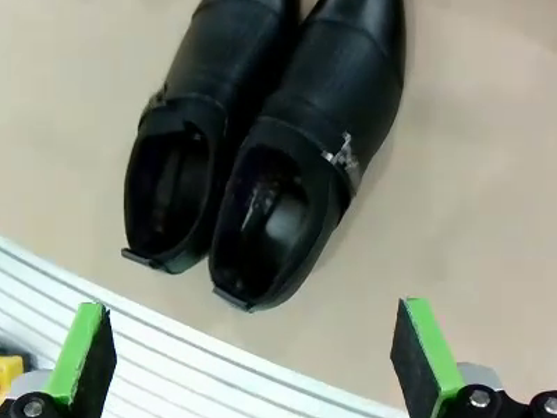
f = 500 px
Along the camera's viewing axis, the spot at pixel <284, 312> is 41 centimeters out.
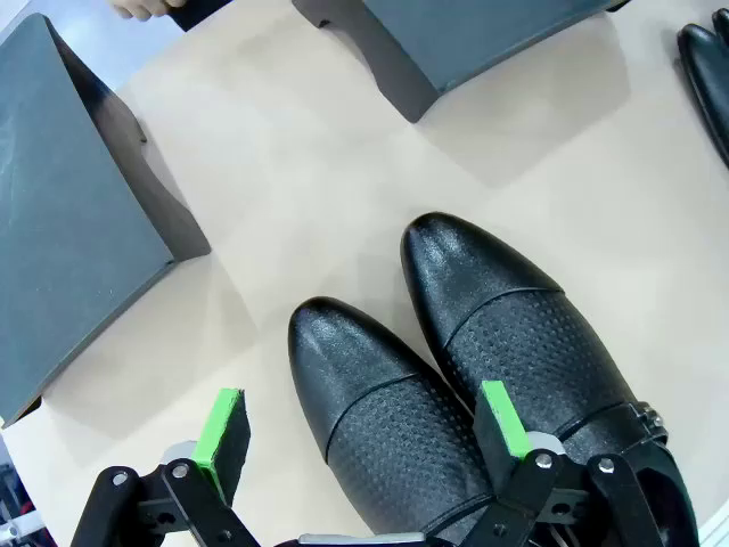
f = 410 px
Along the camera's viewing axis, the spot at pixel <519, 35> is 20 centimeters out.
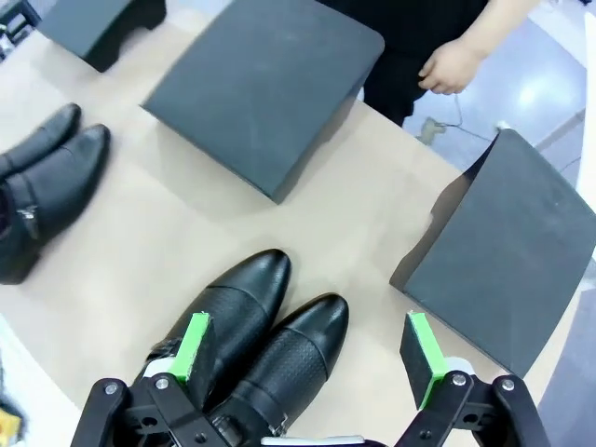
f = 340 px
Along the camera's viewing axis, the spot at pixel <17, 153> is 34 centimeters out.
